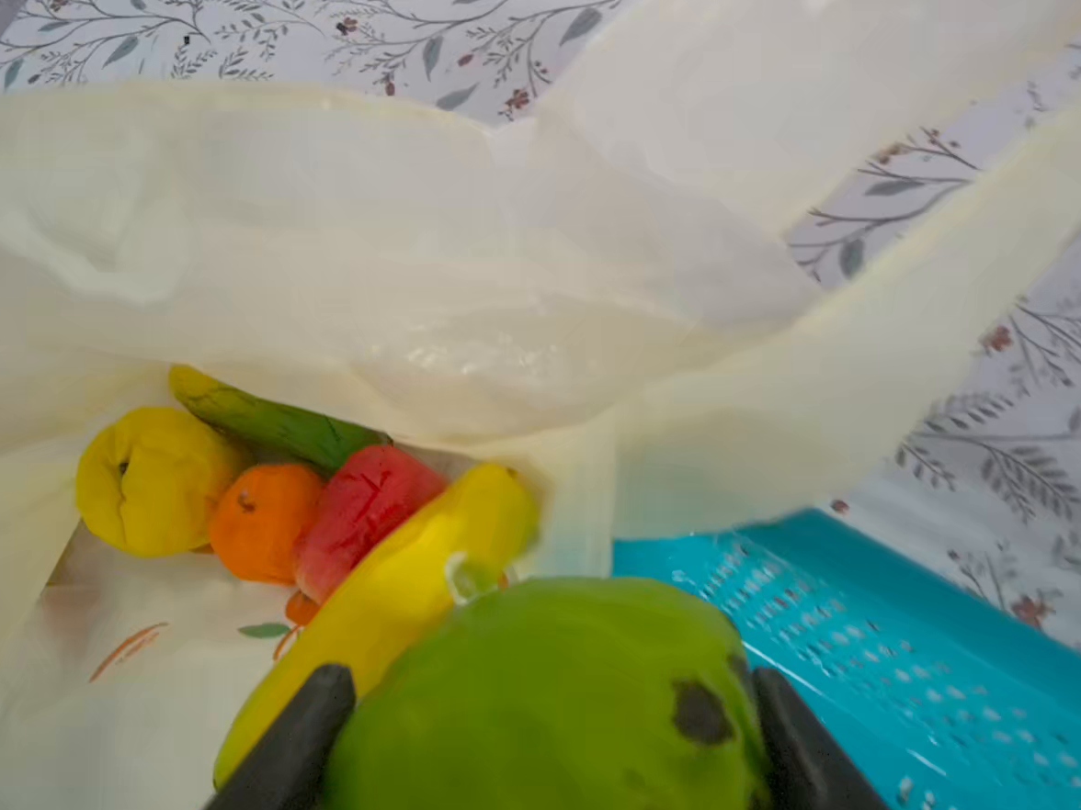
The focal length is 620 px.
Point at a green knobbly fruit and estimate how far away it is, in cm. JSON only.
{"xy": [460, 801], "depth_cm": 6.3}
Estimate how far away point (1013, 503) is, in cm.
27.0
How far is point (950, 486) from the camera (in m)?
0.276
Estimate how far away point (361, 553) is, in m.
0.241
